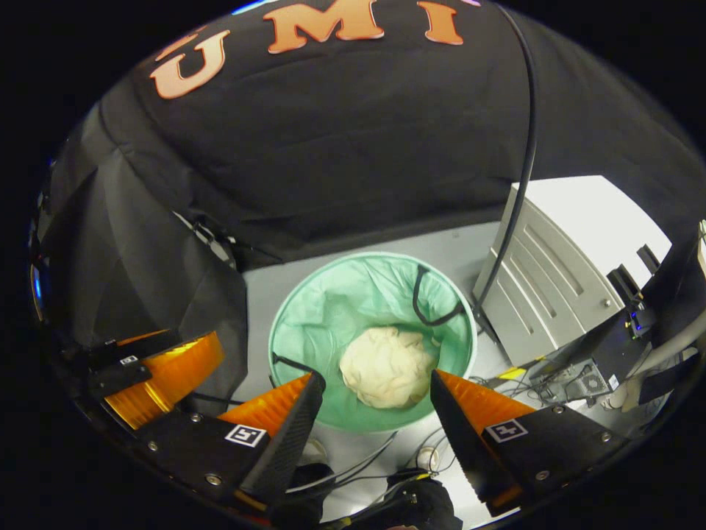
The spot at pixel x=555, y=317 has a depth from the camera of 433 millimetres.
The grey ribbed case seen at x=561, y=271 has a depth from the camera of 388 millimetres.
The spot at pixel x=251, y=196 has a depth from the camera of 856 millimetres.
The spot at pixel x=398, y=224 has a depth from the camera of 1033 millimetres.
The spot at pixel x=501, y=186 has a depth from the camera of 904 millimetres.
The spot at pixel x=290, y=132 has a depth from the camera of 670 millimetres.
